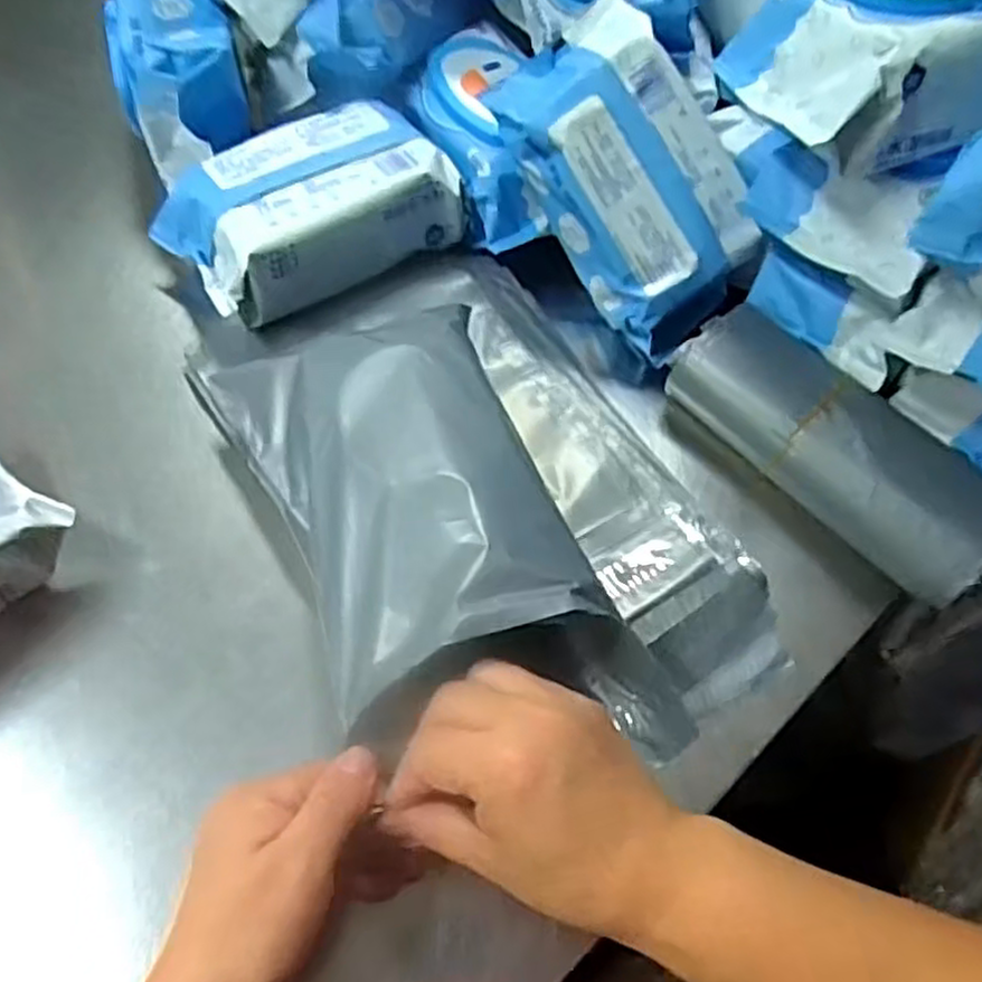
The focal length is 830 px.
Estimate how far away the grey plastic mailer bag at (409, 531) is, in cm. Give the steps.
Endpoints: (211, 333), (690, 739)
True span ≈ 31.7 cm
Apparent span = √((690 − 211)² + (739 − 333)²) = 628 px
Distance from the camera = focal length × true span / apparent span = 830 × 31.7 / 628 = 41.9 cm
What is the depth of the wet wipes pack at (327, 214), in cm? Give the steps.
Endpoints: (179, 258), (439, 148)
True span ≈ 18.6 cm
Apparent span = √((439 − 179)² + (258 − 148)²) = 282 px
Distance from the camera = focal length × true span / apparent span = 830 × 18.6 / 282 = 54.7 cm
